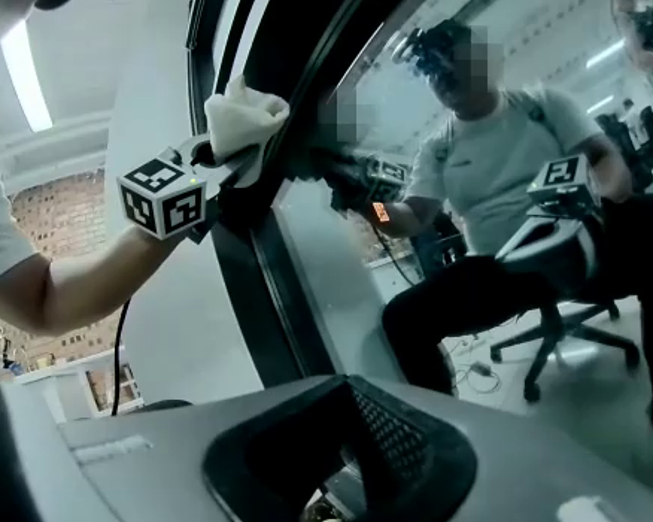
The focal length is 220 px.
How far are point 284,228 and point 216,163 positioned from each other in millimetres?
385

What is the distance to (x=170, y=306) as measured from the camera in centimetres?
50.3

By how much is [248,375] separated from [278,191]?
0.482m

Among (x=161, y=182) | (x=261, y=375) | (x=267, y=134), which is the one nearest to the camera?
(x=161, y=182)

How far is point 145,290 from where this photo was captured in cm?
48.4

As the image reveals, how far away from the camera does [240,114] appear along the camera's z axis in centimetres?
24.4

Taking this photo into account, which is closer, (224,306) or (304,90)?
(304,90)

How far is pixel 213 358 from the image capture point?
0.511 metres

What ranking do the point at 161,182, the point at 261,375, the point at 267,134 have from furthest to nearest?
the point at 261,375
the point at 267,134
the point at 161,182

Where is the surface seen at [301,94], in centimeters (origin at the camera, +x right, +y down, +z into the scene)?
(-4.3, -26.0, 30.5)

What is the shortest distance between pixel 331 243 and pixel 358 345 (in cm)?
33.6

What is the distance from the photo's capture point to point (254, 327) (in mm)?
574

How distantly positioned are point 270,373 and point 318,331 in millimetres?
174

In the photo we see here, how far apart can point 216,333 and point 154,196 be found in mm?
427

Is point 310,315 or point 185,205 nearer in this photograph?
point 185,205

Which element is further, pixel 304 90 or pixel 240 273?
pixel 240 273

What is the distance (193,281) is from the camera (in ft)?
1.789

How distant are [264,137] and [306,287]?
44.1 cm

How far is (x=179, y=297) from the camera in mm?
520

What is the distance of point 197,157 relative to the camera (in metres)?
0.290

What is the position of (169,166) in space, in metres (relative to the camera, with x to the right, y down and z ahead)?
(-0.191, -0.113, 0.233)

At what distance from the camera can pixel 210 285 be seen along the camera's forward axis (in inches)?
22.13

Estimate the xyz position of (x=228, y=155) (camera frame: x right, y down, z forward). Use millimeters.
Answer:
(-142, -150, 296)
